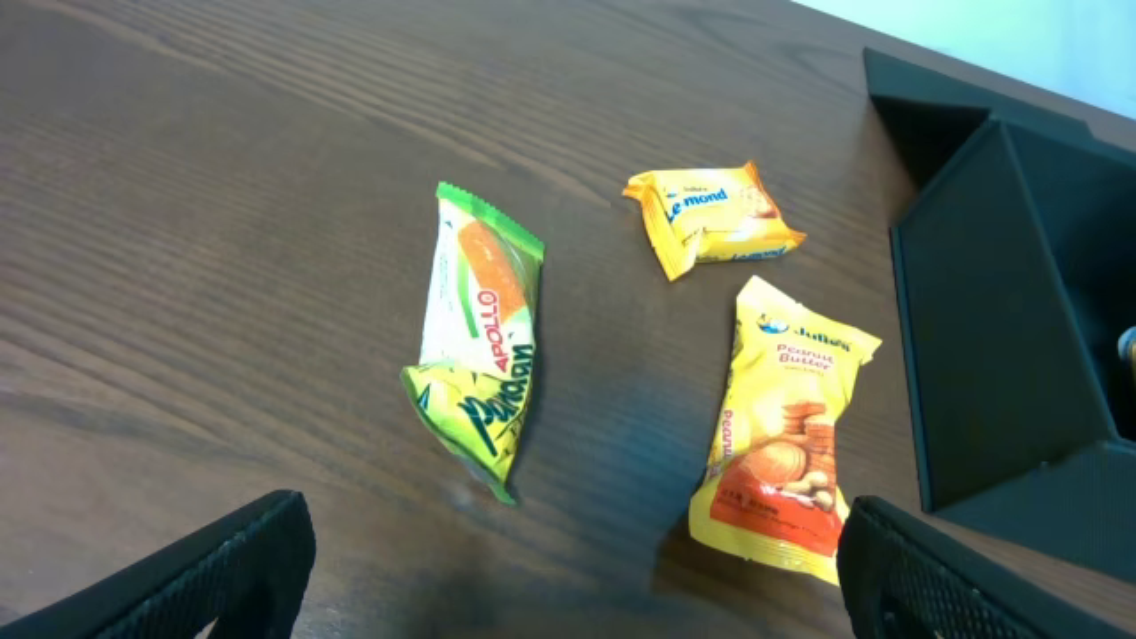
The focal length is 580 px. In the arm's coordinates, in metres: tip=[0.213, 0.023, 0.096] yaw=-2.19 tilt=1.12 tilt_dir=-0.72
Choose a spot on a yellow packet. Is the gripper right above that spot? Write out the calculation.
Yellow packet: at (767, 503)
Going straight down, the gripper lands at: (497, 632)
Offset right in the image ≈ 0.087 m
Offset up in the image ≈ 0.039 m
Image right, in the arm's axes = (cos(yaw), sin(yaw)) = (cos(-2.19), sin(-2.19)) = (-0.580, -0.814)
Image up, in the arm's axes = (-sin(yaw), cos(yaw)) = (0.814, -0.580)
Move = offset right · image right + offset up · image up = 0.087 · (-0.580, -0.814) + 0.039 · (0.814, -0.580) = (-0.019, -0.093) m
New position = tip + move = (0.213, 0.023) + (-0.019, -0.093) = (0.194, -0.070) m
Length of the move = √((-0.019)² + (-0.093)²) = 0.095 m
Lined up (within 0.02 m)? 0.095 ≥ 0.02, so no
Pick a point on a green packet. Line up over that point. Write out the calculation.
Green packet: at (467, 382)
Going straight down, the gripper lands at: (497, 632)
Offset right in the image ≈ -0.020 m
Offset up in the image ≈ 0.071 m
Image right, in the arm's axes = (cos(yaw), sin(yaw)) = (cos(-2.19), sin(-2.19)) = (-0.580, -0.814)
Image up, in the arm's axes = (-sin(yaw), cos(yaw)) = (0.814, -0.580)
Move = offset right · image right + offset up · image up = -0.020 · (-0.580, -0.814) + 0.071 · (0.814, -0.580) = (0.069, -0.025) m
New position = tip + move = (0.213, 0.023) + (0.069, -0.025) = (0.282, -0.002) m
Length of the move = √(0.069² + (-0.025)²) = 0.073 m
Already lined up (within 0.02 m)? 0.073 ≥ 0.02, so no
